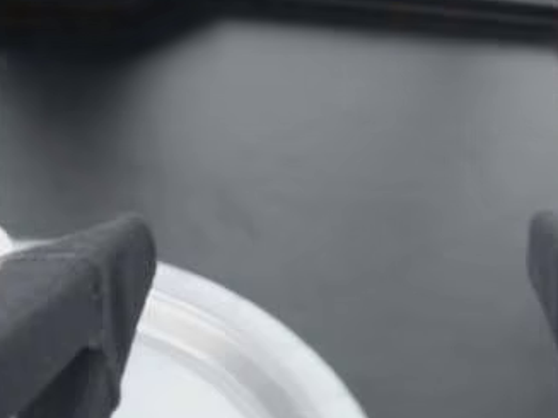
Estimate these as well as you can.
- the spot at pixel (185, 391) observed depth: 0.426 meters
- spatial distance the spot at pixel (485, 255) to the plate near (301, 383): 0.131 meters
- the plate near (301, 383) camera distance: 0.427 meters
- the spot at pixel (185, 391) → the spot at pixel (198, 292) length: 0.045 meters
- the spot at pixel (485, 255) camera depth: 0.511 meters
- the spot at pixel (198, 292) or the spot at pixel (57, 110) farther away: The spot at pixel (57, 110)
- the spot at pixel (244, 340) depth value: 0.440 meters
- the spot at pixel (488, 383) observed depth: 0.450 meters
